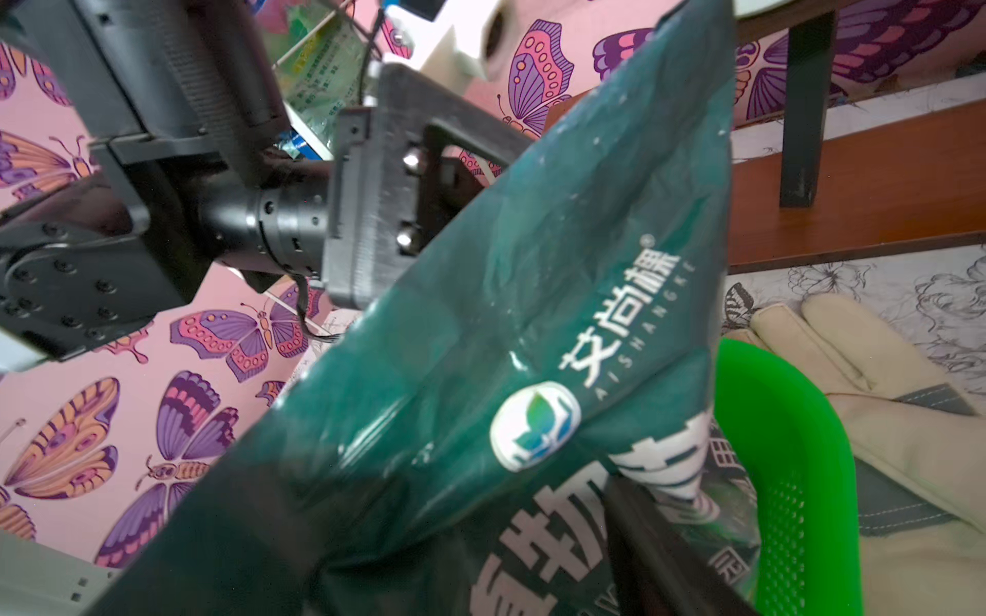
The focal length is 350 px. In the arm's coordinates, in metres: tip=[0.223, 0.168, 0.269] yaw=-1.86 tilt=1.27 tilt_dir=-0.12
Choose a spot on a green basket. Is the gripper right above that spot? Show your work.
Green basket: at (775, 416)
Going straight down, the gripper lands at: (652, 598)
Offset right in the picture ≈ 0.111 m
Offset up in the picture ≈ 0.076 m
Picture right, in the arm's axes = (cos(yaw), sin(yaw)) = (cos(-1.86), sin(-1.86)) = (-0.285, -0.958)
Picture up, in the arm's axes = (-sin(yaw), cos(yaw)) = (0.958, -0.285)
Move = offset right * picture right + offset up * picture up = 0.111 * (-0.285, -0.958) + 0.076 * (0.958, -0.285) = (0.041, -0.128) m
New position = tip + move = (0.223, 0.168) + (0.041, -0.128) = (0.264, 0.040) m
Distance to move = sqrt(0.041^2 + (-0.128)^2) = 0.134 m
Lined up (within 0.02 m)? 0.134 >= 0.02, so no
